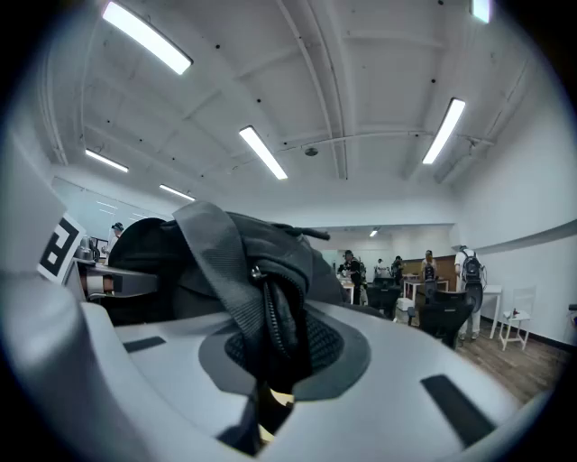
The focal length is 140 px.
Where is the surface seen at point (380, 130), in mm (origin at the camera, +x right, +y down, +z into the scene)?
(1676, -1889, 1905)

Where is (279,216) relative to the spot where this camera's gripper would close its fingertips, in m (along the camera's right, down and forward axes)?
(-0.312, -0.516, 3.853)

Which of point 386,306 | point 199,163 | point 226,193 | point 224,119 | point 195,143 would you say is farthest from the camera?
point 226,193

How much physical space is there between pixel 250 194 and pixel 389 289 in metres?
4.635

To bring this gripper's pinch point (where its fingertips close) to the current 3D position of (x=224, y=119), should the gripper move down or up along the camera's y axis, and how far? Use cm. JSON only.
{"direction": "up", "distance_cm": 224.7}

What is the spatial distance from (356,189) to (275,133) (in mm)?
2405

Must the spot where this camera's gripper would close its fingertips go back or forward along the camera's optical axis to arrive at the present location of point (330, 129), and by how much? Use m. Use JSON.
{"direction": "forward", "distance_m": 1.934}

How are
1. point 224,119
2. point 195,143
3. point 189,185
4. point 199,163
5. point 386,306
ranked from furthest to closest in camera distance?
point 189,185, point 199,163, point 195,143, point 224,119, point 386,306

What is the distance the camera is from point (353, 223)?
10.314 ft

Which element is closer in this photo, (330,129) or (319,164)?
(330,129)

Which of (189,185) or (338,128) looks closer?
(338,128)

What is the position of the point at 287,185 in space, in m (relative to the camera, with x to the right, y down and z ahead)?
(-0.113, -1.441, 4.088)

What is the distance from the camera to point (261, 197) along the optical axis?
4.377 metres

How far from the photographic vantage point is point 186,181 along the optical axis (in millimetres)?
3882

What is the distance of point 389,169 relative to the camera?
9.429 feet

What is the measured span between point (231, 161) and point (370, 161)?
11.795ft

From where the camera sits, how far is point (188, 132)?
86.71 inches

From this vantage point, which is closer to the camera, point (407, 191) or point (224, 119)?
point (224, 119)

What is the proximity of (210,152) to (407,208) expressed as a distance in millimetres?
5165

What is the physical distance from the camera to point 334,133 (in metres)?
2.245

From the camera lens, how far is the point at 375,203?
3047 millimetres

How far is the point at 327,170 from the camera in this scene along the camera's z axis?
3482 millimetres

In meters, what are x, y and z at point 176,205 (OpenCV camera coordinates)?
(-4.215, -0.980, 4.094)

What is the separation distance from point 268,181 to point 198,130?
2549mm

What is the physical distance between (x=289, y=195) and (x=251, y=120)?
226.1cm

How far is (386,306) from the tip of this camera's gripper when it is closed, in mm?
2586

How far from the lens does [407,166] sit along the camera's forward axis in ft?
8.367
